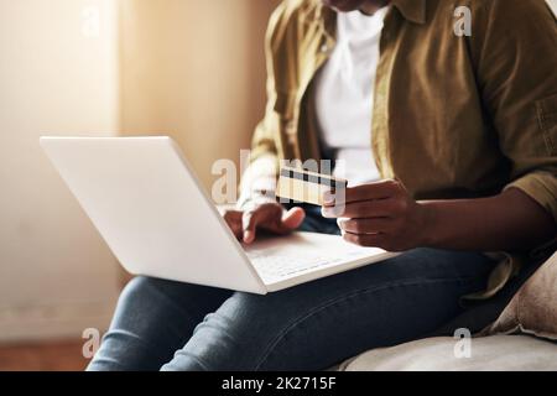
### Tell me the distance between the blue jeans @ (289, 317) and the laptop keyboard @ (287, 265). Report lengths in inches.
3.3 in

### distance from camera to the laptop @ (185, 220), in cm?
130.6 cm

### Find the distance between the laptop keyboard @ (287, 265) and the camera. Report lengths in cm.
139.8 cm

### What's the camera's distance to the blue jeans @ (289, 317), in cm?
133.5 cm

